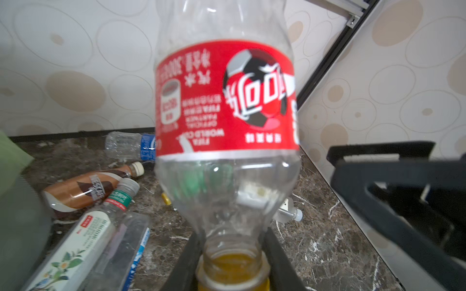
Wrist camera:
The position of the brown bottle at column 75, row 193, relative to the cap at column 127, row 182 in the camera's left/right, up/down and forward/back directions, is 6cm to the left, 1cm down and 5cm back.
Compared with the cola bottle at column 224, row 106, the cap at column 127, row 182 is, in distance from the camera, farther.
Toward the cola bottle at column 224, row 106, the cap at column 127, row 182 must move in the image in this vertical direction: up.
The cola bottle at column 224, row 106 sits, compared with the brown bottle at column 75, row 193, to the right in the photo.
